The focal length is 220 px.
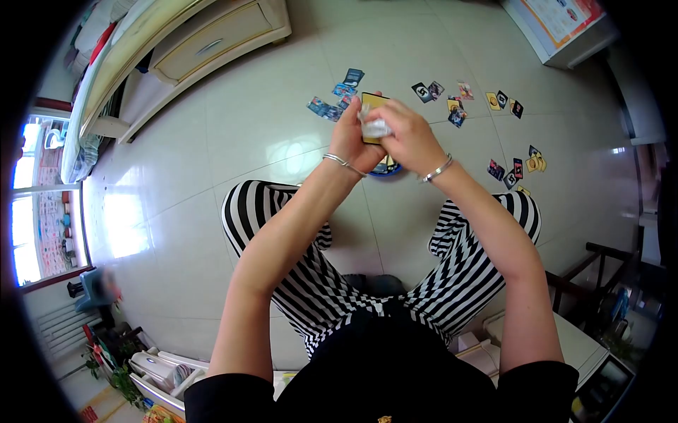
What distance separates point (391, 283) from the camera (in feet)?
2.172

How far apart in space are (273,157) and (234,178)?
0.197 m

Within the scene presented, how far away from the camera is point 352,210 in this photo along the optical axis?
0.738 m

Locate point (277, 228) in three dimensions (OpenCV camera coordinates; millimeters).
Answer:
(-90, 16, 276)

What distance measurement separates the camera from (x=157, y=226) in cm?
82.4

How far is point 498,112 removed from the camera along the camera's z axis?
65.8 centimetres

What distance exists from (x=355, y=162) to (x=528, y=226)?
0.302 meters

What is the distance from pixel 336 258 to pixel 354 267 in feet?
0.233

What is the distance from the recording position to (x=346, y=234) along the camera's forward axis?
74.4cm

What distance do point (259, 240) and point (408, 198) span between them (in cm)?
56.1

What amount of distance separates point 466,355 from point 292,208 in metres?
0.732

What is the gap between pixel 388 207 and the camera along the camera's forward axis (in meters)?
0.733

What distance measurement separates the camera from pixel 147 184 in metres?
0.810

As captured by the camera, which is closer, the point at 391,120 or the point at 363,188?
the point at 391,120

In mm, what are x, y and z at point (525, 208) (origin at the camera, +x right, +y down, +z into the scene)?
(302, -13, 271)

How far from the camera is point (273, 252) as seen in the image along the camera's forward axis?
26.8 cm

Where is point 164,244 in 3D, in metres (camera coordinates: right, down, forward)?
(-0.948, 0.144, 0.837)

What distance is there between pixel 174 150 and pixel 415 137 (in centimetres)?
107.4

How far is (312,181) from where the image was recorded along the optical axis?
28.1 centimetres
